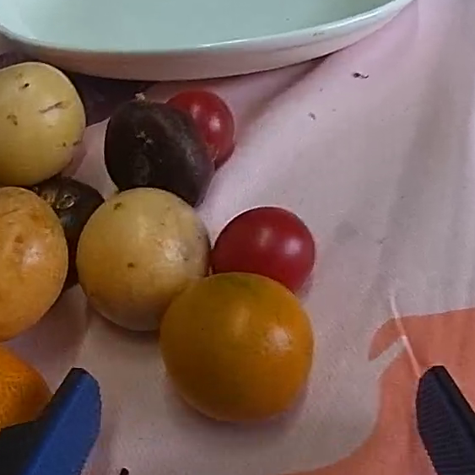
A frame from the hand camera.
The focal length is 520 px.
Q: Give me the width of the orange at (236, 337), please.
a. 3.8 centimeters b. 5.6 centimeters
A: a.
